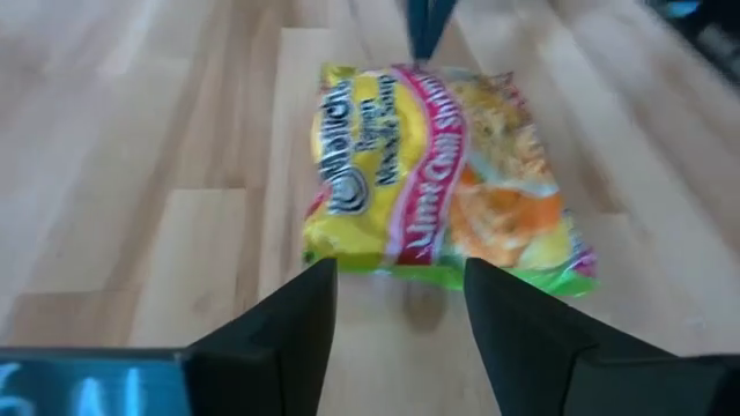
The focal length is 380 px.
> Which is at less depth: the spot at pixel <479, 32> or the spot at pixel <23, 305>?
The spot at pixel <23, 305>
> Which is at less depth: the spot at pixel <47, 304> or the spot at pixel <227, 158>?
The spot at pixel <47, 304>
> Which is at less depth: the spot at pixel <199, 51> or the spot at pixel <127, 224>?
The spot at pixel <127, 224>
> How far into the scene is the spot at pixel <680, 210>, counting from the camera?
191 millimetres
> Please determine how far apart the spot at pixel <23, 305> and the spot at pixel <680, 210> are.
294 millimetres
